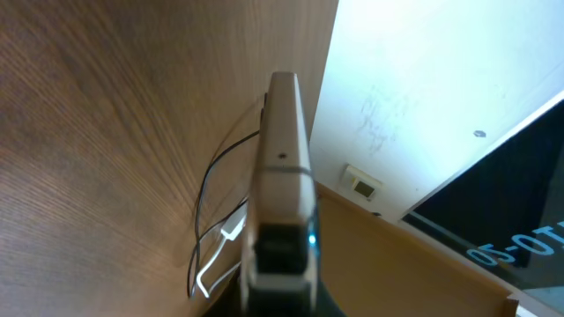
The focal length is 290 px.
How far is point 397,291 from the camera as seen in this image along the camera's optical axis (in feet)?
2.91

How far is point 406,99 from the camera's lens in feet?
1.91

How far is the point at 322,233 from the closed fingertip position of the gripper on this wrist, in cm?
93.6

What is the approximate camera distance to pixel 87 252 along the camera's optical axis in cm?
27.8

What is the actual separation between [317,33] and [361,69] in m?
0.14

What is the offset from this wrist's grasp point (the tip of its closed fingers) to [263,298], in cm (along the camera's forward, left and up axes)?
(-3.5, 0.3, 0.4)

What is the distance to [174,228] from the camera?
1.340ft

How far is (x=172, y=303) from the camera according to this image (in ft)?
1.87

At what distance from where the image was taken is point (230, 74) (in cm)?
33.5

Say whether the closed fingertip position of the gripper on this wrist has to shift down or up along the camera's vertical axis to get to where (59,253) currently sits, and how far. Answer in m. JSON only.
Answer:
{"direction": "down", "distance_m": 0.049}

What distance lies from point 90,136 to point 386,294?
36.52 inches

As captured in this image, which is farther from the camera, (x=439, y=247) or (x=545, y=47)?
(x=439, y=247)

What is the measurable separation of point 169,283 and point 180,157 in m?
0.29

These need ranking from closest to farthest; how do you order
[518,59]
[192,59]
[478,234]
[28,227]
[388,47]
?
[28,227] → [192,59] → [518,59] → [388,47] → [478,234]

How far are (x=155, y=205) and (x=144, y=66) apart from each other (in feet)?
0.58

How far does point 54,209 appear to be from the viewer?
21.9 cm

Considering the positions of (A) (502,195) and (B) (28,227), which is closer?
(B) (28,227)

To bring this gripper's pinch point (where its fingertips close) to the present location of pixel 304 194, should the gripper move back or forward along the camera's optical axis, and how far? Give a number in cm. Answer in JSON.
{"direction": "back", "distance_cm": 2.9}

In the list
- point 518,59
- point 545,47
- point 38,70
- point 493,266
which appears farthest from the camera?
point 493,266

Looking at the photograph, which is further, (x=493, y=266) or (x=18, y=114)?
(x=493, y=266)

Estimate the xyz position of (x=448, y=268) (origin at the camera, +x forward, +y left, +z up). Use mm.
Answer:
(925, -543, -356)

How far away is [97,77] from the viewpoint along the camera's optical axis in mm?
195

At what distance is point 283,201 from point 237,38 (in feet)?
0.95

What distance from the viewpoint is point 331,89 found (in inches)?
26.78

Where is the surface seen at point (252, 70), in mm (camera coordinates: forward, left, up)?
(375, 39, 116)

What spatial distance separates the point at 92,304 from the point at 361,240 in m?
0.82

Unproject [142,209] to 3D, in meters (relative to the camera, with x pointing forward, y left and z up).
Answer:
(0.317, 0.156, -0.056)
